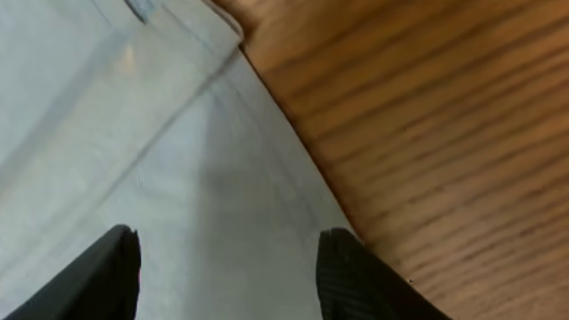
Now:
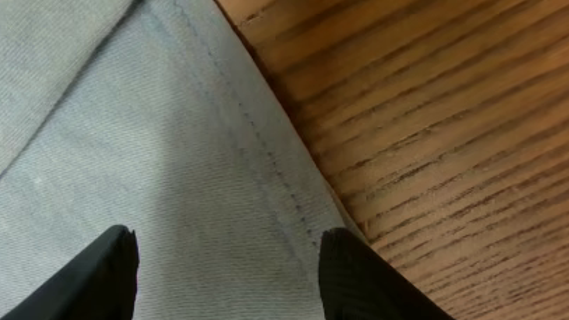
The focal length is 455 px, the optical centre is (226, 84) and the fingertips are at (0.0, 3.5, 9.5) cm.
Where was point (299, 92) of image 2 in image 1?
[331, 154]
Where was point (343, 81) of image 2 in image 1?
[366, 146]
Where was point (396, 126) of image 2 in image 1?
[412, 184]
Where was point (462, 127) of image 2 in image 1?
[467, 186]
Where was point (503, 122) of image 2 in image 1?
[502, 181]
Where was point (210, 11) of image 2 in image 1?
[260, 92]
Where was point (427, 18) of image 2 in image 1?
[433, 98]
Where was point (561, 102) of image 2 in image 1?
[549, 166]
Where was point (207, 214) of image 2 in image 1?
[254, 256]
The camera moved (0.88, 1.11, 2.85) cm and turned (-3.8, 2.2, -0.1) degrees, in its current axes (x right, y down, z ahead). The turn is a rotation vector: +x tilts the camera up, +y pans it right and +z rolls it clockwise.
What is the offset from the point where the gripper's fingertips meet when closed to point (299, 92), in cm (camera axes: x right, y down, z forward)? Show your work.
Match in image 1: (331, 154)
Lens distortion: small
Without the rotation = (331, 154) rotated by (3.8, -2.2, 0.1) degrees = (312, 123)
Disparity in y = 123 - 92 = 31 px
Pixels from centre = 123 - 84 = 39 px
Depth = (focal length · move down - pixels from centre · move ahead) / disparity = (455 · 1.11 - 39 · 2.85) / 31 = (505.05 - 111.15) / 31 = 393.9 / 31 = 12.7 cm
Right of the camera = (x - centre x) · depth / focal length = (299 - 226) · 12.7 / 455 = 2.0 cm
Down from the camera = (y - centre y) · depth / focal length = (92 - 84) · 12.7 / 455 = 0.2 cm
Offset = (right, down, depth) - fingertips = (2.0, 0.2, 12.7) - (0.0, 3.5, 9.5) = (2.0, -3.3, 3.2) cm
Between the fingers? no
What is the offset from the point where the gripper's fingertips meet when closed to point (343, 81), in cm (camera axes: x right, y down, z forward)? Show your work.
Match in image 1: (366, 146)
Lens distortion: small
Without the rotation = (366, 146) rotated by (3.8, -2.2, 0.1) degrees = (346, 115)
Disparity in y = 115 - 81 = 34 px
Pixels from centre = 115 - 84 = 31 px
Depth = (focal length · move down - pixels from centre · move ahead) / disparity = (455 · 1.11 - 31 · 2.85) / 34 = (505.05 - 88.35) / 34 = 416.7 / 34 = 12.3 cm
Right of the camera = (x - centre x) · depth / focal length = (343 - 226) · 12.3 / 455 = 3.2 cm
Down from the camera = (y - centre y) · depth / focal length = (81 - 84) · 12.3 / 455 = -0.1 cm
Offset = (right, down, depth) - fingertips = (3.2, -0.1, 12.3) - (0.0, 3.5, 9.5) = (3.2, -3.6, 2.8) cm
Between the fingers? no
